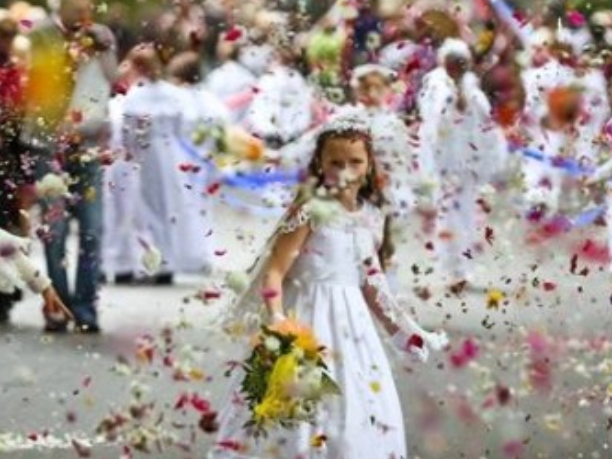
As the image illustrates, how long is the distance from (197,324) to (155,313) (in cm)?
42

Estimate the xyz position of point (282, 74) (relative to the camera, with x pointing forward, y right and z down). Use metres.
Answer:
(26.62, -0.19, -1.25)

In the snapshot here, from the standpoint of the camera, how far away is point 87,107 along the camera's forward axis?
1993 centimetres

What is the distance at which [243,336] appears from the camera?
1251 cm

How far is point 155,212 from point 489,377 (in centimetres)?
660

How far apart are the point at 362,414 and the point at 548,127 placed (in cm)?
585

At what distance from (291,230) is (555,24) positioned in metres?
3.64

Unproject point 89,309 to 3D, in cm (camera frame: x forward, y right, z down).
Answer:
(2048, -135, 50)

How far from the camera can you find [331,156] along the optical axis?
40.4 ft

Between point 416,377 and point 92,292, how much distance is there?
302 centimetres

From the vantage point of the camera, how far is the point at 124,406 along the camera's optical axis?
54.5ft

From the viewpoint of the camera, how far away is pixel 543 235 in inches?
568

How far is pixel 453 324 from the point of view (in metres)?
21.2

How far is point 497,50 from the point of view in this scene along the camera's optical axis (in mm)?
22745

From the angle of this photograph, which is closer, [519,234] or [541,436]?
[541,436]

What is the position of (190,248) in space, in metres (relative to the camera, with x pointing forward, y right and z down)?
(24.70, -0.87, 0.14)

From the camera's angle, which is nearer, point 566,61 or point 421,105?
point 566,61

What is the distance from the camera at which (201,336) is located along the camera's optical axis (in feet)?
67.1

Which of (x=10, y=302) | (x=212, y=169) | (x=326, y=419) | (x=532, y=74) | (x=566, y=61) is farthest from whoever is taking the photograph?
(x=212, y=169)

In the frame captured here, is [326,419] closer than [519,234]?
Yes

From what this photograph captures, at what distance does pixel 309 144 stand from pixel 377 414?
204 centimetres

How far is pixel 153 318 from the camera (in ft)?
69.7

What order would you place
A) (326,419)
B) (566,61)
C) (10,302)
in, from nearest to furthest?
(326,419), (566,61), (10,302)
